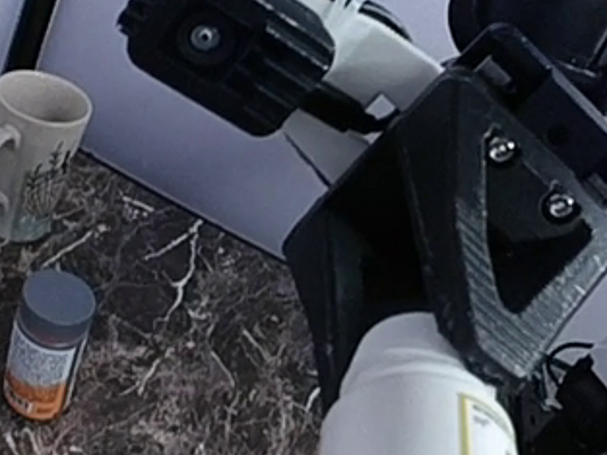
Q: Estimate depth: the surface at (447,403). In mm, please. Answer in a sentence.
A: The depth is 99 mm.
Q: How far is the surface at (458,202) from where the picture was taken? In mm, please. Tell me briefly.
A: Looks like 133 mm.
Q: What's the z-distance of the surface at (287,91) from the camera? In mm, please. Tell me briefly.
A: About 175 mm from the camera.
